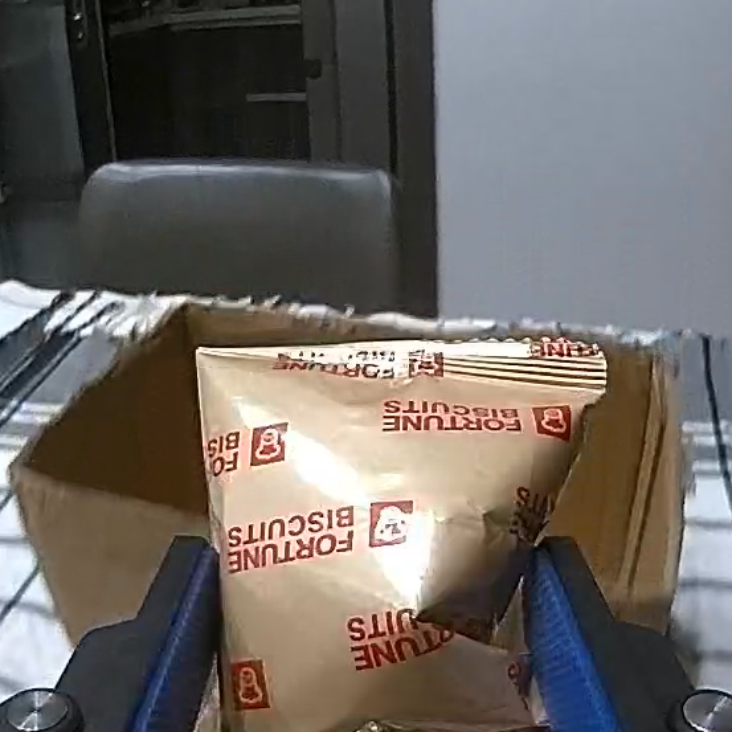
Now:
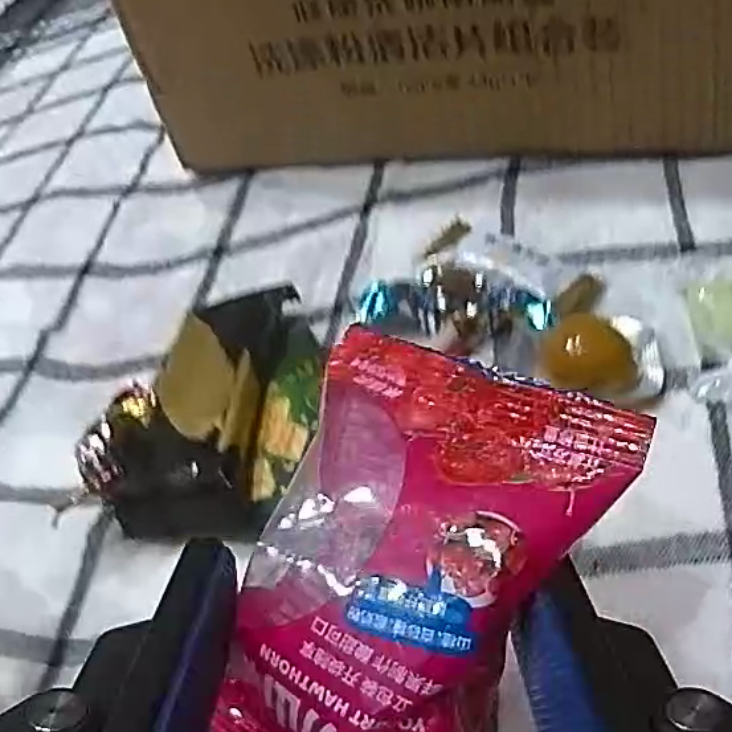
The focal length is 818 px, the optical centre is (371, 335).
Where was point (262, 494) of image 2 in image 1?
out of view
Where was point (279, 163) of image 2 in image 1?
out of view
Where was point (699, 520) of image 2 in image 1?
out of view
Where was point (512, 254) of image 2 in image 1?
out of view
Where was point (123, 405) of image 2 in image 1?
out of view
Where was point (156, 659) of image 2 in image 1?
on the gripper
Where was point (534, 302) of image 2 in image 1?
out of view
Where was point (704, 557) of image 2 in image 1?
out of view
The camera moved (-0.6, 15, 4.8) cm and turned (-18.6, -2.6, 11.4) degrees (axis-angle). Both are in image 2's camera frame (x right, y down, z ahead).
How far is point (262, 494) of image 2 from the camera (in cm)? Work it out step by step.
In image 1: out of view, so can't triangulate
Depth ≈ 21.0 cm
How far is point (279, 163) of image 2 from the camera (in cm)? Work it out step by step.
In image 1: out of view, so can't triangulate
Depth ≈ 32.7 cm
